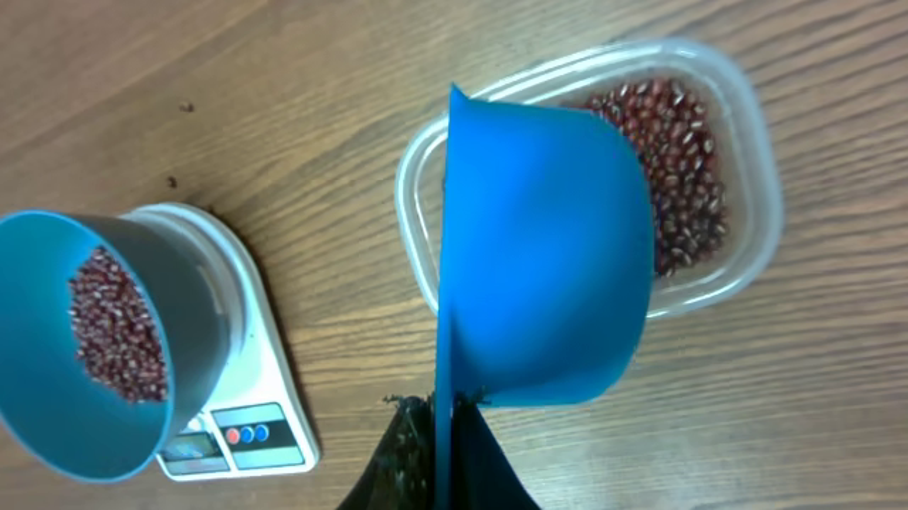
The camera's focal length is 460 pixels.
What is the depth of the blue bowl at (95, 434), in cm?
27.7
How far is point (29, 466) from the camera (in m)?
0.46
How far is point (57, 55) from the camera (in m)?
0.36
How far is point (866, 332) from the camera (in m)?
0.24
